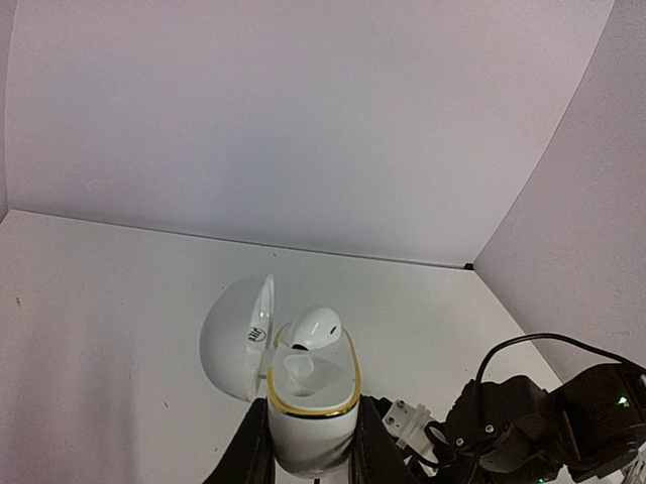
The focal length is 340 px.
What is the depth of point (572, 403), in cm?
18.9
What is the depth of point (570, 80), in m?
0.642
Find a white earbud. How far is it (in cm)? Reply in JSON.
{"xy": [317, 328], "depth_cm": 8.9}
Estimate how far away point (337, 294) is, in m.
0.600
